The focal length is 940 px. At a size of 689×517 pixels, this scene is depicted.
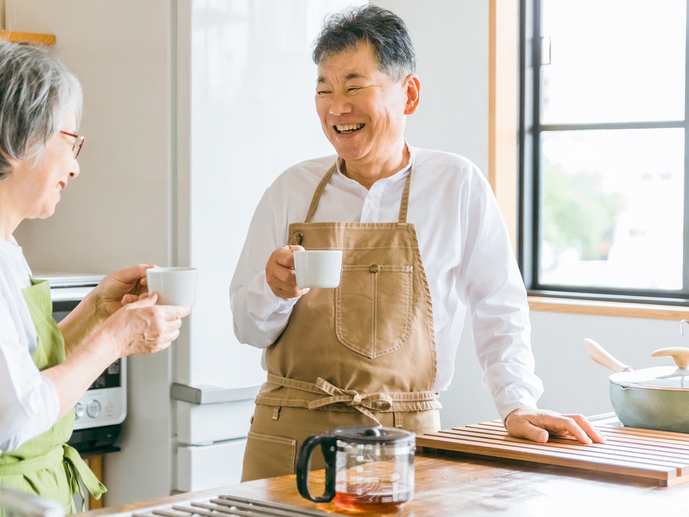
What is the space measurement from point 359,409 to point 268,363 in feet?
0.83

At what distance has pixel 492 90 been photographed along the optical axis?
3.49m

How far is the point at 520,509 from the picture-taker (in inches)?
49.6

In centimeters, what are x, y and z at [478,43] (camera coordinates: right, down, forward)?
(50, -80, 351)

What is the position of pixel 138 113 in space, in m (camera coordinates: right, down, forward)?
(-0.64, -0.45, 2.91)

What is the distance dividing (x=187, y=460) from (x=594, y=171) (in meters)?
1.83

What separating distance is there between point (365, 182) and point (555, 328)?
1567mm

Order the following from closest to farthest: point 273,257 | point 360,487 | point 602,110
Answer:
point 360,487
point 273,257
point 602,110

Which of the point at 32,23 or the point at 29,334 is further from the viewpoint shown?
the point at 32,23

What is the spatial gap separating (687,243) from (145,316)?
2.42 metres

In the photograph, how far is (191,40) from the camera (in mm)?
2814

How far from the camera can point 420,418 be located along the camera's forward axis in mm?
1840

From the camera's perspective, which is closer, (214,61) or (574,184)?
(214,61)

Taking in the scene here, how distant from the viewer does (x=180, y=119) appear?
2.84 m

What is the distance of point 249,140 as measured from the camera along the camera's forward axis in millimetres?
2953

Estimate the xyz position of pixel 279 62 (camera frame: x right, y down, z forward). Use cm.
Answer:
(-21, -63, 302)

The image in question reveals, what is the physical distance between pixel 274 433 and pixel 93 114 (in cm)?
156

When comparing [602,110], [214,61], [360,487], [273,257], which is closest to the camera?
[360,487]

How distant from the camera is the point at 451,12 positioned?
3.56m

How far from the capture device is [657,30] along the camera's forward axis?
11.1 ft

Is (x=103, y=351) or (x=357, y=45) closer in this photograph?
(x=103, y=351)

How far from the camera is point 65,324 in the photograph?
1.65 meters

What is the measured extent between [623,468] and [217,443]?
1725 millimetres
